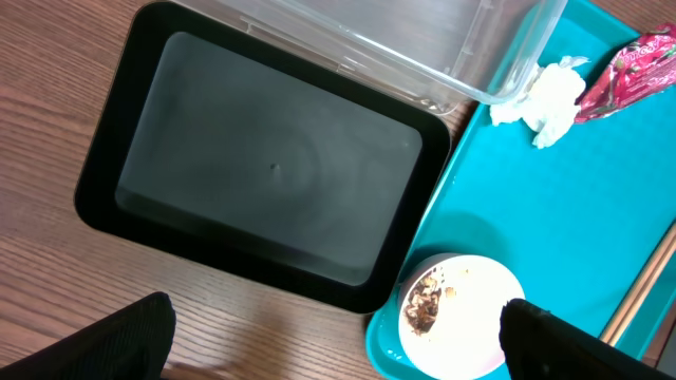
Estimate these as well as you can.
breadth of the black tray - 20.0 centimetres
dist the tissue at x=543, y=105 to the black tray at x=264, y=167 - 26.2 centimetres
measured depth of the black tray - 31.6 centimetres
true length of the black tray - 28.0 centimetres
